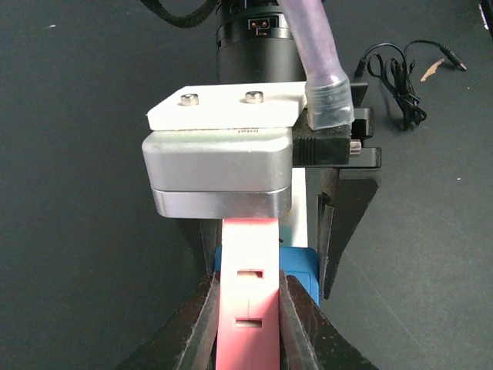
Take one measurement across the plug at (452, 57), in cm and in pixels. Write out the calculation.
Actual span ≈ 3.4 cm
Endpoints: (443, 46), (464, 70)
Span in pixels = √((464 - 443)² + (70 - 46)²) = 32 px
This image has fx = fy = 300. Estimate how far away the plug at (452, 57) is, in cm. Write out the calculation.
Depth = focal length × actual span / span in pixels = 300 × 3.4 / 32 = 31.9 cm
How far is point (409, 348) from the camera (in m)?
0.220
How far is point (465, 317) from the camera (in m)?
0.223
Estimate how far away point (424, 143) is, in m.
0.286
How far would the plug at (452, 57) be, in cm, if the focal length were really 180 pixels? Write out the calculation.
Depth = focal length × actual span / span in pixels = 180 × 3.4 / 32 = 19.1 cm
